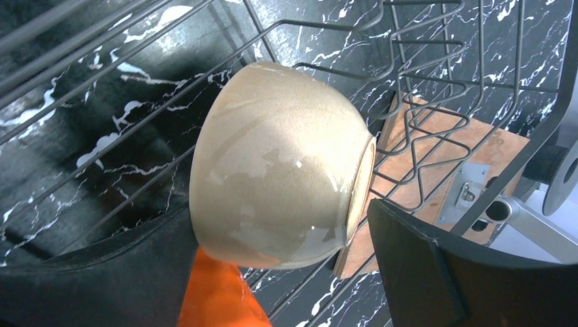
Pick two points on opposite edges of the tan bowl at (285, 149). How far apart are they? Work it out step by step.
Actual span ≈ 8.7 cm
Opposite edges: (255, 267), (307, 75)
Span in the image = √((307 - 255)² + (267 - 75)²) = 199 px
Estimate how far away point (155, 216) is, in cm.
20.8
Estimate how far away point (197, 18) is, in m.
0.177
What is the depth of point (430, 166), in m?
0.336
